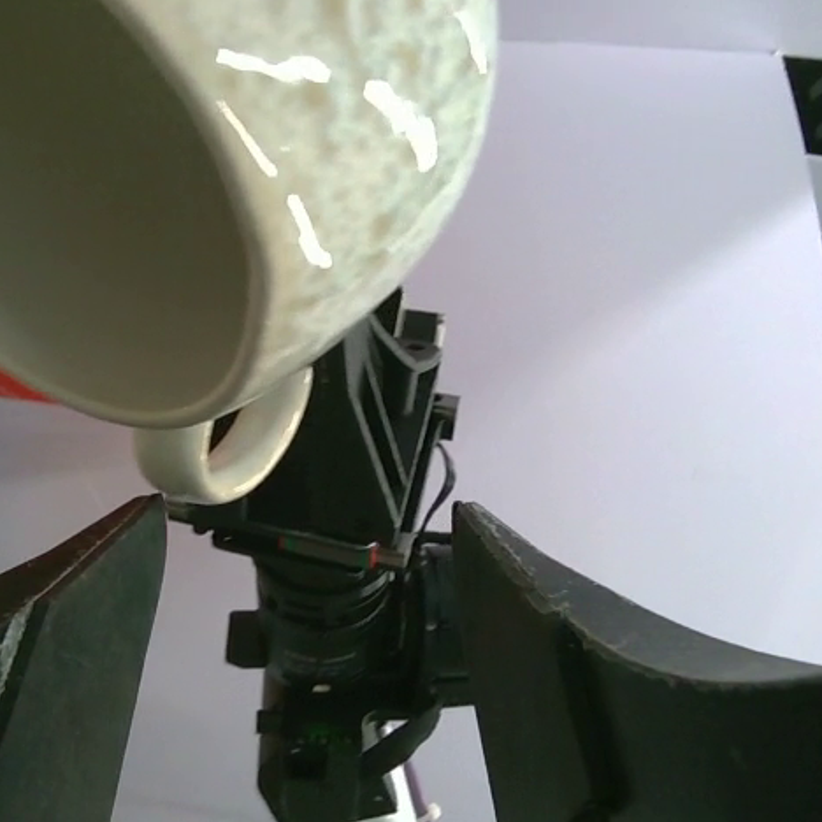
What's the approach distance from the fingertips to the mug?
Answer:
4 centimetres
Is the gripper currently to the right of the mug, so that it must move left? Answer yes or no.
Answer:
yes
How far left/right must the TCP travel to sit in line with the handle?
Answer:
left: 2 centimetres
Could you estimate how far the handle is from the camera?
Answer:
13 centimetres
